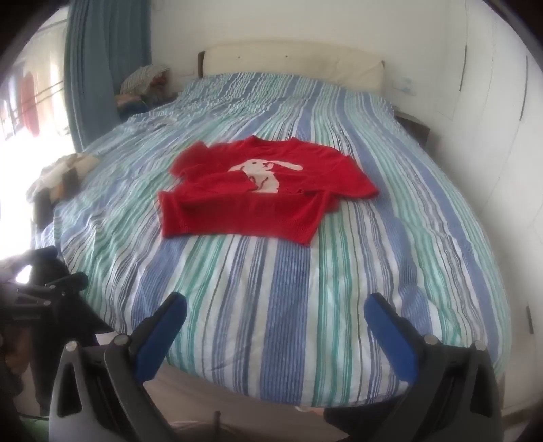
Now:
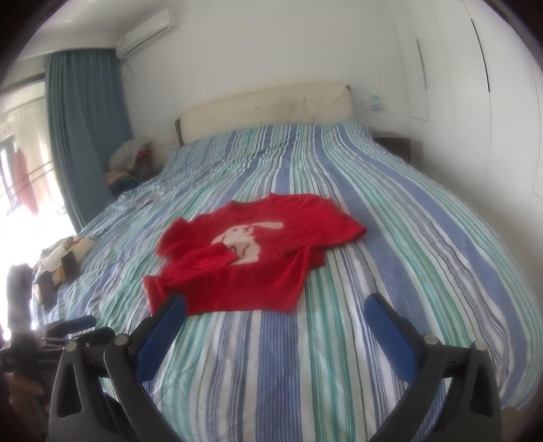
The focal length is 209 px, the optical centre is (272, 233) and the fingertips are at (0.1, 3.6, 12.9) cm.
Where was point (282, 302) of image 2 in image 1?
[298, 235]
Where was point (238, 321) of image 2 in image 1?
[253, 245]
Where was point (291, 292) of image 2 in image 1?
[307, 228]
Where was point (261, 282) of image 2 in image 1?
[279, 213]
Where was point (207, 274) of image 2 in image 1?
[225, 197]
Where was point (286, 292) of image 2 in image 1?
[303, 227]
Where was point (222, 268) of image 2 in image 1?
[241, 194]
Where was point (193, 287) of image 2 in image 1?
[209, 207]
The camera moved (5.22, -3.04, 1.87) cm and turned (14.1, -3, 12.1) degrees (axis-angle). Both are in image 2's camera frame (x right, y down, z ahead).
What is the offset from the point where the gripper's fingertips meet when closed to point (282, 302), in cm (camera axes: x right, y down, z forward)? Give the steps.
In image 1: (298, 235)
Lens distortion: small
Corrected for the turn = (298, 235) rotated by (-14.1, 3, -12.1) degrees = (316, 280)
Disparity in x = 316 - 282 = 34 px
Pixels from centre = 316 - 272 = 44 px
Depth = (focal length × move right - pixels from centre × move ahead) / disparity = (209 × 5.22 - 44 × 1.87) / 34 = (1090.98 - 82.28) / 34 = 1008.7 / 34 = 29.7 cm
Right of the camera ≈ 1.5 cm
Down from the camera ≈ 10.2 cm
From the fingertips = (right, down, depth) - fingertips = (1.5, 10.2, 29.7) - (0.1, 3.6, 12.9) = (1.4, 6.6, 16.8) cm
Between the fingers? no
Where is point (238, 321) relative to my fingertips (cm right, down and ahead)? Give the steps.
In image 1: (253, 245)
Lens distortion: too large to triangulate
Depth ≈ 29.3 cm
Right of the camera ≈ -5.2 cm
Down from the camera ≈ 13.2 cm
From the fingertips = (right, down, depth) - fingertips = (-5.2, 13.2, 29.3) - (0.1, 3.6, 12.9) = (-5.3, 9.6, 16.4) cm
Between the fingers? no
